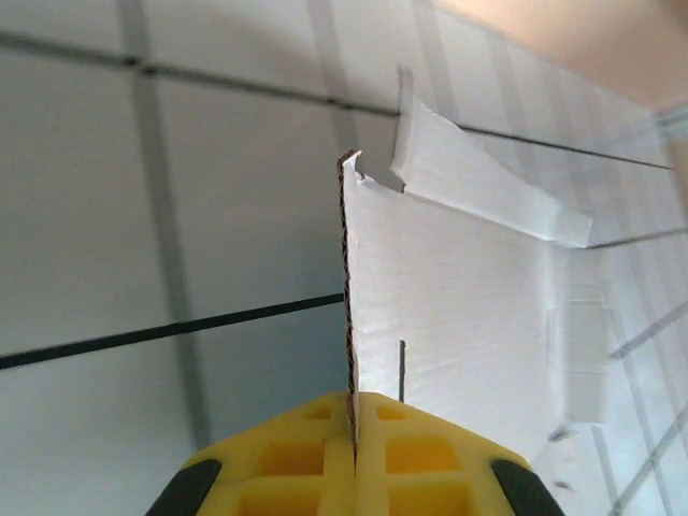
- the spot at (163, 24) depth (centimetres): 17.0
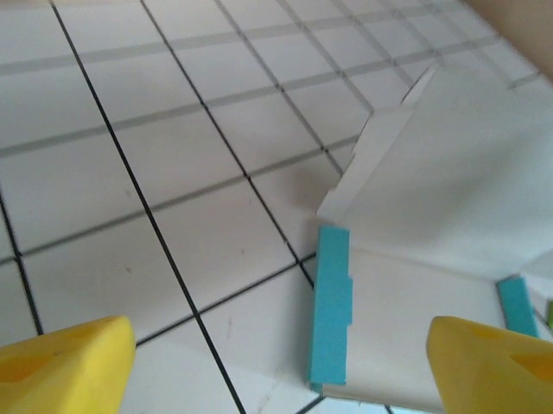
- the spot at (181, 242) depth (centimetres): 29.2
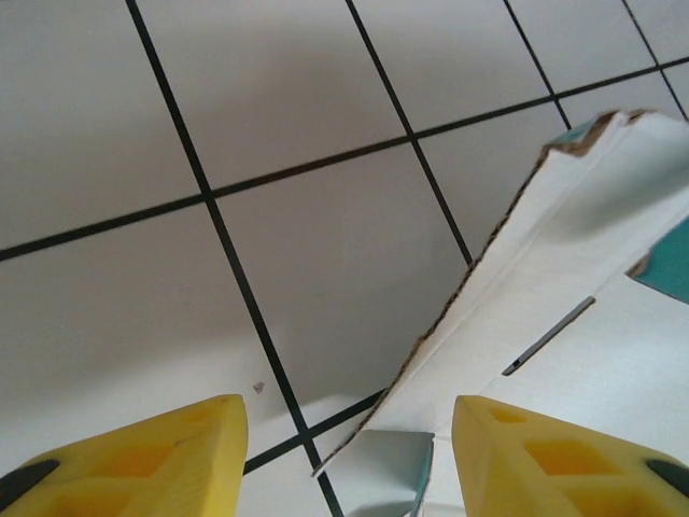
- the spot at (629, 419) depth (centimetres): 20.8
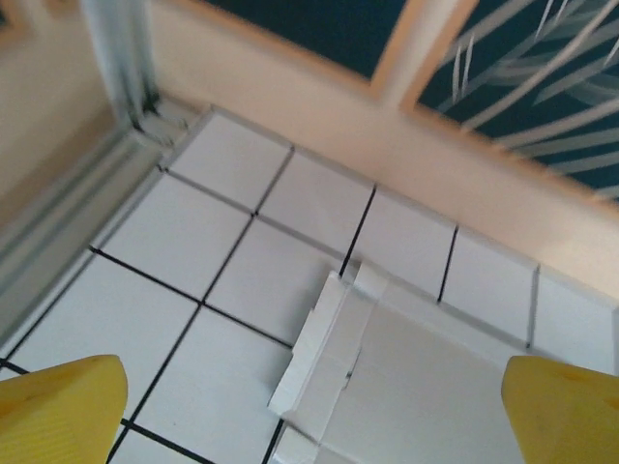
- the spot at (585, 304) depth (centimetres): 41.3
